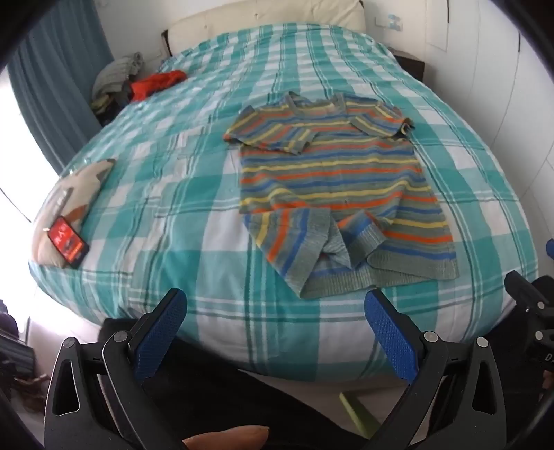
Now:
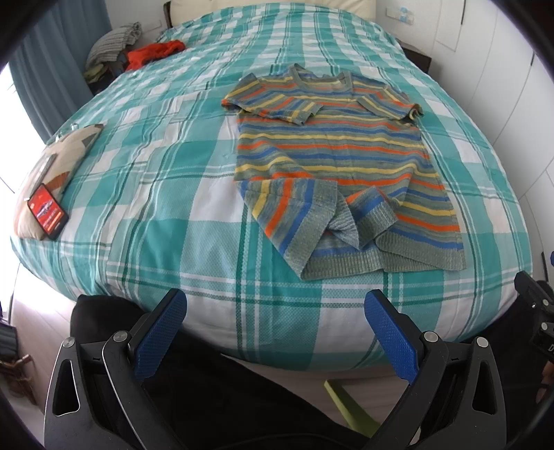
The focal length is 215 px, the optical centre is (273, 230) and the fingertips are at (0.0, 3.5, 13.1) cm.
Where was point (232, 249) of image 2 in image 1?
[240, 274]
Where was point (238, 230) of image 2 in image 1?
[245, 258]
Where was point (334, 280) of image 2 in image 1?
[331, 298]
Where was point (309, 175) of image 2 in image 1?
[305, 204]
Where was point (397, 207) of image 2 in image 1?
[388, 225]
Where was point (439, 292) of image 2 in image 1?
[434, 301]
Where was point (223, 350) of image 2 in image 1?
[237, 364]
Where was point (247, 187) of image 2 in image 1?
[250, 219]
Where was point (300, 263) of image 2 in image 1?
[299, 285]
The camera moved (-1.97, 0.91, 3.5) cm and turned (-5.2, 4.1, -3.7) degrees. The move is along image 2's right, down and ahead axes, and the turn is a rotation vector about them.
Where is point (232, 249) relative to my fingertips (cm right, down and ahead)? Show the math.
In image 1: (240, 274)
Lens distortion: small
With the camera's turn undone = (240, 274) rotated by (5.2, -4.1, 3.7) degrees = (222, 252)
Disparity in x = 222 − 232 = -10 px
Pixels from centre = 222 − 273 = -51 px
Depth = (focal length × move right − pixels from centre × move ahead) ÷ disparity = (215 × (-1.97) − (-51) × 3.5) ÷ (-10) = (-423.55 − (-178.5)) ÷ (-10) = -245.05 ÷ (-10) = 24.5 cm
Right of the camera = (x − centre x) × depth ÷ focal length = (232 − 273) × 24.5 ÷ 215 = -4.7 cm
Down from the camera = (y − centre y) × depth ÷ focal length = (249 − 230) × 24.5 ÷ 215 = 2.2 cm
From the fingertips = (right, down, depth) − fingertips = (-4.7, 2.2, 24.5) − (0.0, 3.5, 13.1) = (-4.7, -1.3, 11.4) cm
Is that point where the fingertips would close? no
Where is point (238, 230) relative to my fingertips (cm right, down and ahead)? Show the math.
In image 1: (245, 258)
Lens distortion: small
With the camera's turn undone = (245, 258) rotated by (5.2, -4.1, 3.7) degrees = (228, 236)
Disparity in x = 228 − 238 = -10 px
Pixels from centre = 228 − 273 = -45 px
Depth = (focal length × move right − pixels from centre × move ahead) ÷ disparity = (215 × (-1.97) − (-45) × 3.5) ÷ (-10) = (-423.55 − (-157.5)) ÷ (-10) = -266.05 ÷ (-10) = 26.6 cm
Right of the camera = (x − centre x) × depth ÷ focal length = (238 − 273) × 26.6 ÷ 215 = -4.3 cm
Down from the camera = (y − centre y) × depth ÷ focal length = (230 − 230) × 26.6 ÷ 215 = 0.0 cm
From the fingertips = (right, down, depth) − fingertips = (-4.3, 0.0, 26.6) − (0.0, 3.5, 13.1) = (-4.3, -3.5, 13.5) cm
Is that point where the fingertips would close? no
